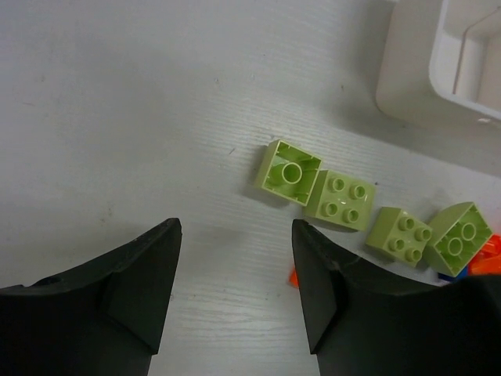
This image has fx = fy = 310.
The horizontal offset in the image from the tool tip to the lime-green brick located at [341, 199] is 0.063m right.
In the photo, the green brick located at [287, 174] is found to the right of the gripper.
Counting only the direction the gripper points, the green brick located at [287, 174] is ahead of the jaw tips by 0.046m.
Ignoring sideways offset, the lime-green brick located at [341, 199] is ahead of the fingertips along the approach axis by 0.037m.
